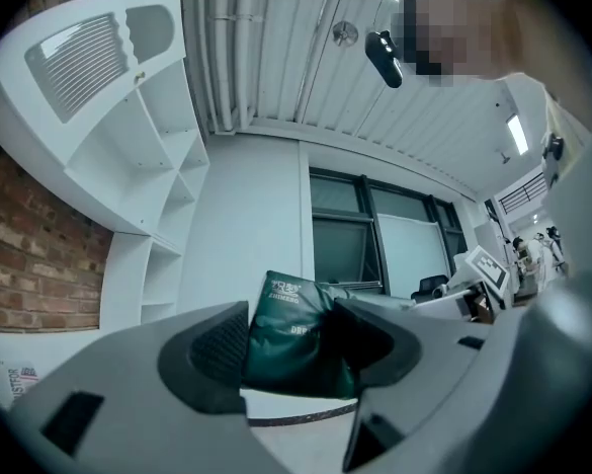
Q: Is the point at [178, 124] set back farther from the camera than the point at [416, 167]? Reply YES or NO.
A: NO
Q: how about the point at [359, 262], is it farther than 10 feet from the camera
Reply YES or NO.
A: NO
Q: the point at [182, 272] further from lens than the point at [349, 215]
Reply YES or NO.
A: NO
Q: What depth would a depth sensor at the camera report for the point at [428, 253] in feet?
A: 6.1 feet
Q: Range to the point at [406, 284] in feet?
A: 5.2 feet
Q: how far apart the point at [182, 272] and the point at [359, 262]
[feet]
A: 5.7 feet
